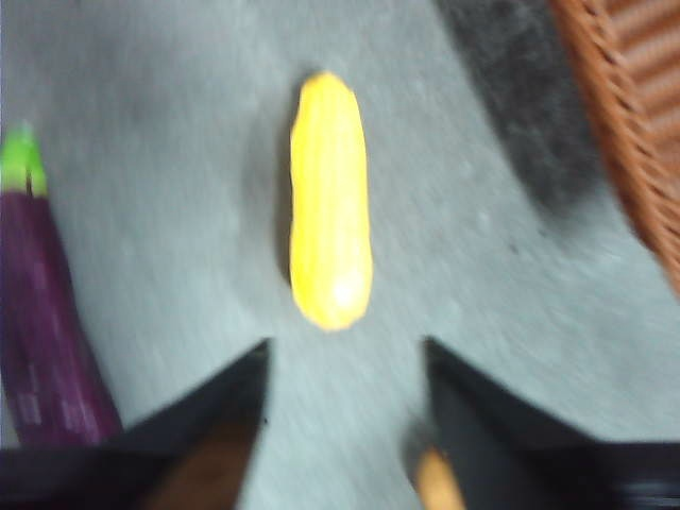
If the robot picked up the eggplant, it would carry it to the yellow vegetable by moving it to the right in the frame.
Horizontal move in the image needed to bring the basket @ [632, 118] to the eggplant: left.
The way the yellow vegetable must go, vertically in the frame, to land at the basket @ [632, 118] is up.
